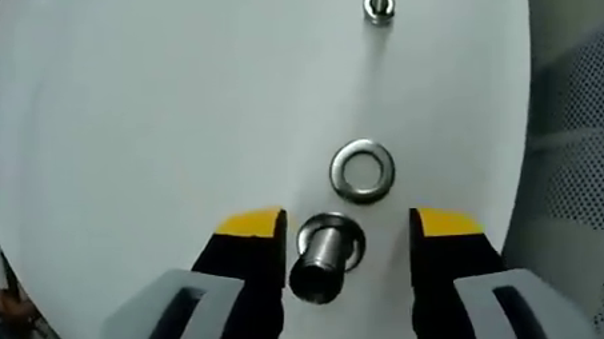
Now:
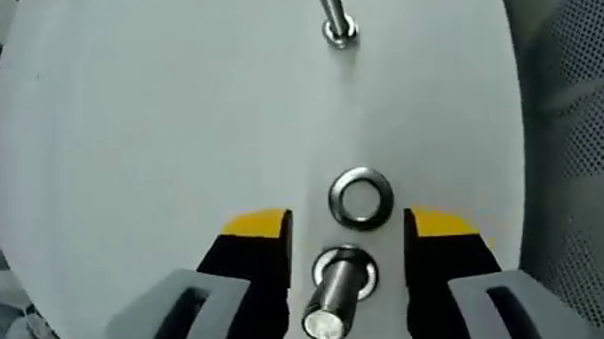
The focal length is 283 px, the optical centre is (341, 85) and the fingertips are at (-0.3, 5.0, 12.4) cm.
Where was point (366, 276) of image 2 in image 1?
[351, 248]
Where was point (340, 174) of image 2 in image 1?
[346, 142]
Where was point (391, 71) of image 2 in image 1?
[416, 58]
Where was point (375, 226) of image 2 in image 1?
[372, 200]
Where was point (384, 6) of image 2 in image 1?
out of view
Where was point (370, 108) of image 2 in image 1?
[390, 87]
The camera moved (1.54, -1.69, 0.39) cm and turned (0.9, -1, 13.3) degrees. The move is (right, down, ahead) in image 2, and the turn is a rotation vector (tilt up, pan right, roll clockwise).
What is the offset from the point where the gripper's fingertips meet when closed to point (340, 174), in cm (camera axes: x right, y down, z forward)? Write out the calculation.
Match in image 1: (346, 142)
Lens distortion: small
Corrected for the turn = (346, 142) rotated by (-0.9, 1, -13.3) degrees = (364, 143)
Parallax in y = 143 - 174 = -31 px
Pixels from centre = 143 - 85 = 58 px
Depth = (focal length × move down - pixels from centre × move ahead) / parallax = (283 × (-1.69) - 58 × 0.39) / (-31) = (-478.27 - 22.62) / (-31) = -500.89 / (-31) = 16.2 cm
Right of the camera ≈ -0.1 cm
Down from the camera ≈ 5.3 cm
From the fingertips = (right, down, depth) - fingertips = (-0.1, 5.3, 16.2) - (-0.3, 5.0, 12.4) = (0.2, 0.3, 3.8) cm
Would closing now pinch that exact spot? no
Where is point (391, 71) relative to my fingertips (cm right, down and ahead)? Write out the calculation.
Match in image 1: (416, 58)
Lens distortion: small
Corrected for the turn = (416, 58) rotated by (-0.9, 1, -13.3) degrees = (413, 45)
Parallax in y = 45 - 71 = -26 px
Pixels from centre = 45 - 85 = -40 px
Depth = (focal length × move down - pixels from centre × move ahead) / parallax = (283 × (-1.69) - (-40) × 0.39) / (-26) = (-478.27 - (-15.6)) / (-26) = -462.67 / (-26) = 17.8 cm
Right of the camera = (x - centre x) × depth / focal length = (391 - 341) × 17.8 / 283 = 3.1 cm
Down from the camera = (y - centre y) × depth / focal length = (71 - 85) × 17.8 / 283 = -0.9 cm
From the fingertips = (right, down, depth) - fingertips = (3.1, -0.9, 17.8) - (-0.3, 5.0, 12.4) = (3.4, -5.9, 5.4) cm
Would closing now pinch that exact spot? no
